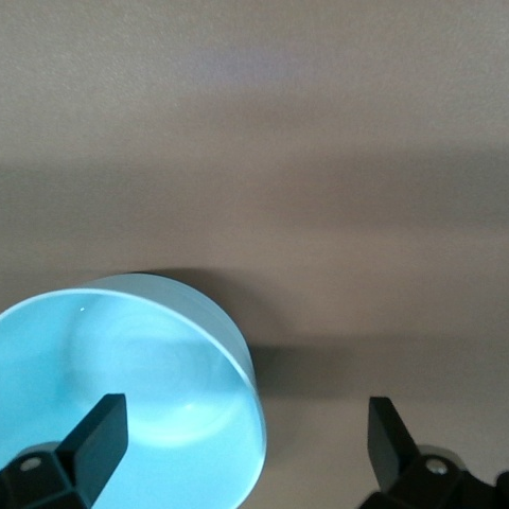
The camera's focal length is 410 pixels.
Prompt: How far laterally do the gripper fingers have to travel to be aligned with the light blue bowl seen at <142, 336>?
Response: 0.053 m to the left

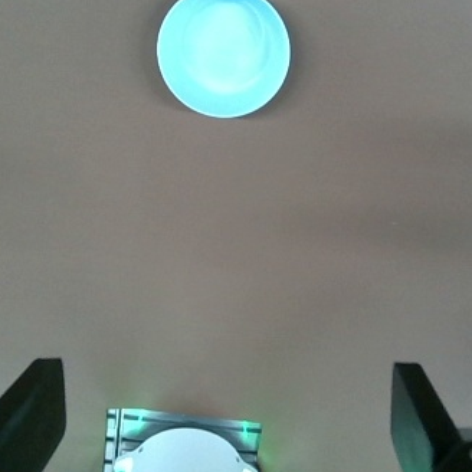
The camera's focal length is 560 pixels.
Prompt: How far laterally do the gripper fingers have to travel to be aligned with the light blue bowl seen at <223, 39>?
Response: 0.030 m to the left

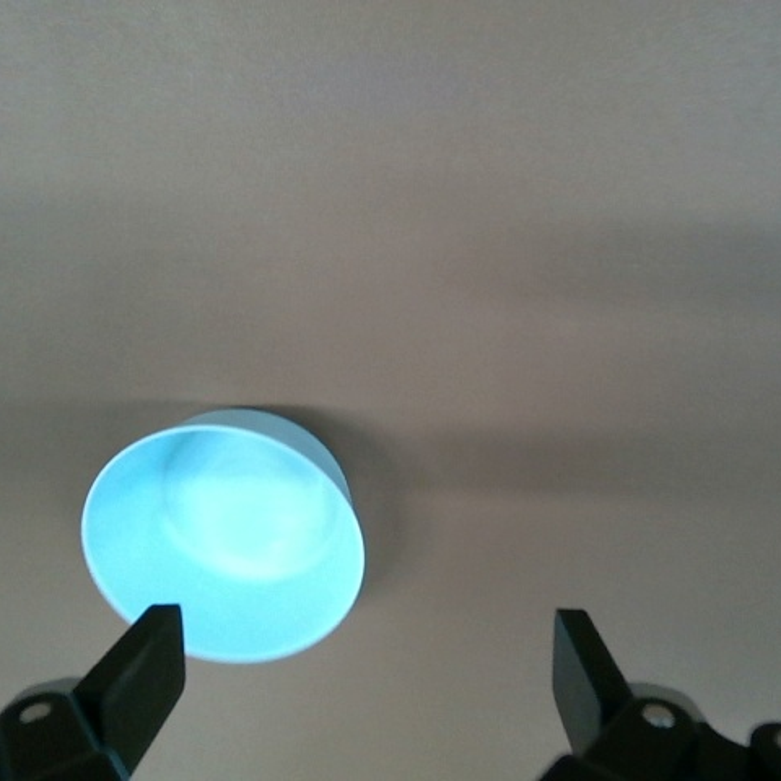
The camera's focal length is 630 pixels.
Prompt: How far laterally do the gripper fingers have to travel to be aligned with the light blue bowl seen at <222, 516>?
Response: 0.083 m to the left

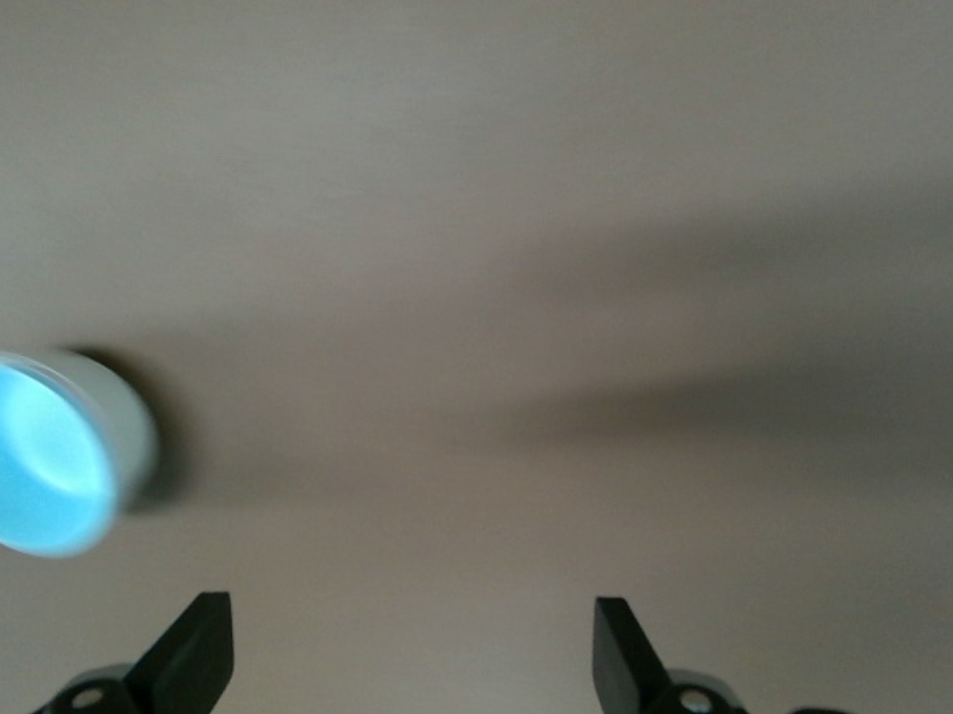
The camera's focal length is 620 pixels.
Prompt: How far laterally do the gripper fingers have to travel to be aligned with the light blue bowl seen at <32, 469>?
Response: 0.263 m to the left

